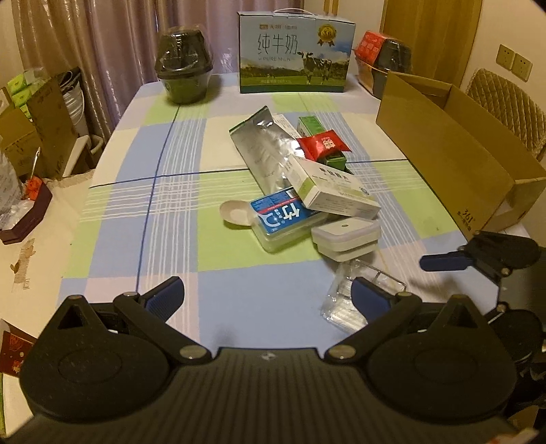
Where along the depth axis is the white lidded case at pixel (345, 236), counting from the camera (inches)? Approximately 9.6 inches
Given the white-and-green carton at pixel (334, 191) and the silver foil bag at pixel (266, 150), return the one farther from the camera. The silver foil bag
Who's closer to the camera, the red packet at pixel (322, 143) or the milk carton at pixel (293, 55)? The red packet
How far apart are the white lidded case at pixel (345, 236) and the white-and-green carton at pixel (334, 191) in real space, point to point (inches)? Approximately 2.1 inches
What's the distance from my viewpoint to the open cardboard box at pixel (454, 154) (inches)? Approximately 12.4 inches
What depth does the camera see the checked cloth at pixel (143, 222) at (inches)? Approximately 12.4 inches
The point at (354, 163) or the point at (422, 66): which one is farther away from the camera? The point at (422, 66)
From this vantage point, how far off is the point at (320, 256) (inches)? Approximately 11.6 inches
